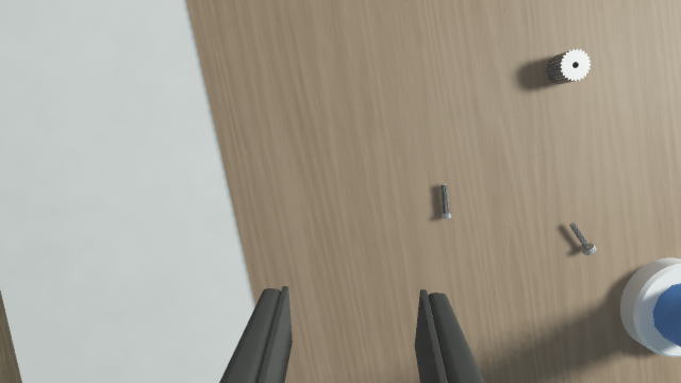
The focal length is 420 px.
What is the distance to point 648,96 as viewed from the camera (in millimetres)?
374

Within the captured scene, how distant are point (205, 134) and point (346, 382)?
0.259 m

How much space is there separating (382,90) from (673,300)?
0.312 meters

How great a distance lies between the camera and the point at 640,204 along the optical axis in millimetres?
386

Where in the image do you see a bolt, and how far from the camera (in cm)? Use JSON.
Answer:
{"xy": [445, 203], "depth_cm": 36.7}

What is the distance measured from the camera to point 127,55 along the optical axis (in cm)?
34.3

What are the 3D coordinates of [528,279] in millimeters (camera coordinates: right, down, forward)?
(175, 82, 388)

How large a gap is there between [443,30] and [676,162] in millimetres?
249

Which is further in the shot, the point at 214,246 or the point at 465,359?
the point at 214,246

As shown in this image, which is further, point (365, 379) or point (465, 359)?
point (365, 379)

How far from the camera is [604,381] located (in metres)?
0.406

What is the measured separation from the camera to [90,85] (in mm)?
344

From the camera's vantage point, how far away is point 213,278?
1.214ft

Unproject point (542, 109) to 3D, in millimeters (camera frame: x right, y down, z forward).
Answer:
(179, -73, 369)

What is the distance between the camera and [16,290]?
360 mm

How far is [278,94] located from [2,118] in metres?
0.227

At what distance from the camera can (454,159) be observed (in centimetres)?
37.0

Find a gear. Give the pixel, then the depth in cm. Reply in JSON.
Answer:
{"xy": [567, 67], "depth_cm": 34.4}
